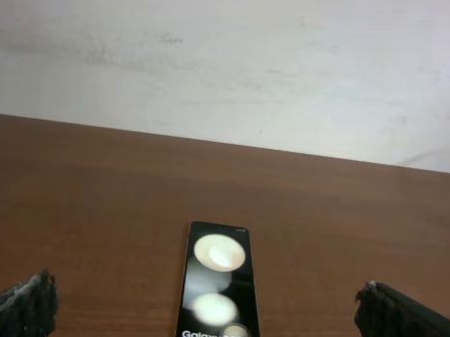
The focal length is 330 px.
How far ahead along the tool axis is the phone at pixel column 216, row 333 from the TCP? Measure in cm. 12 cm
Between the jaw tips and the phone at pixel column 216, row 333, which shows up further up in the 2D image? the jaw tips
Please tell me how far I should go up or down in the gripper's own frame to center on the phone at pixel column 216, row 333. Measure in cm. 16 cm down
